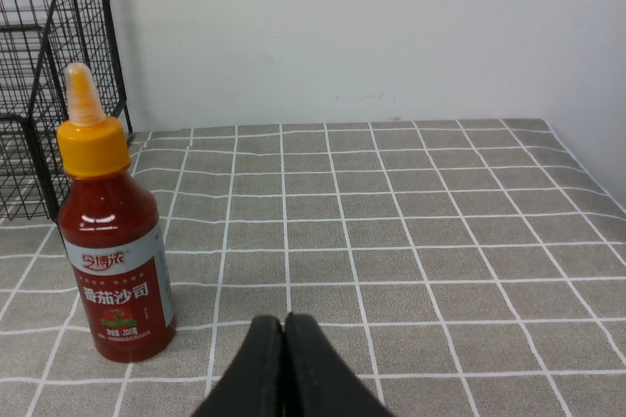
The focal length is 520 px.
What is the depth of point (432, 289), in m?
0.373
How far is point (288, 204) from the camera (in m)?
0.466
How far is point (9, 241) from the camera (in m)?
0.430
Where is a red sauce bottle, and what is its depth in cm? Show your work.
Position in the image: (109, 218)
Edge pixels: (59, 226), (153, 198)
Apparent size = √((153 - 59)² + (226 - 198)²) = 98 px
Actual size ≈ 5.1 cm
Distance = focal length × actual size / apparent size = 520 × 5.1 / 98 = 27.1 cm
